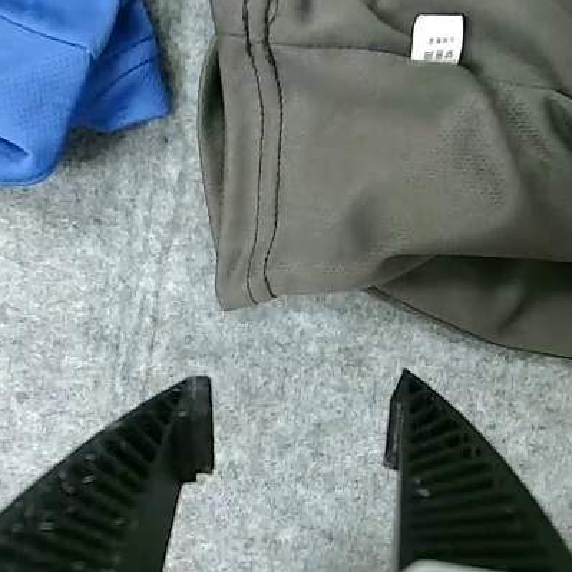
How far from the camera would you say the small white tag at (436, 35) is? 20.7 centimetres from the camera.
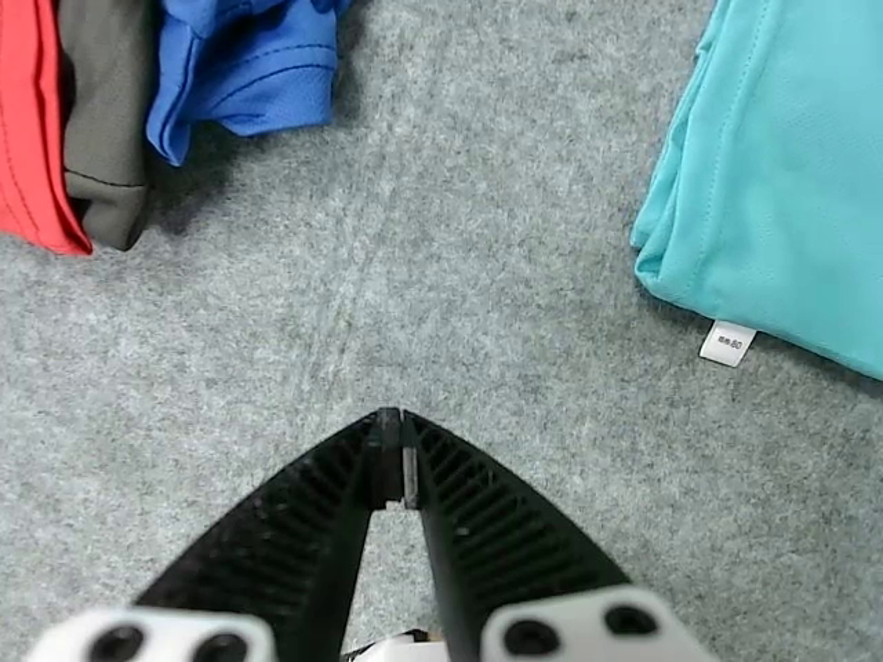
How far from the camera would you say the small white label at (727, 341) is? 21.7 centimetres from the camera.
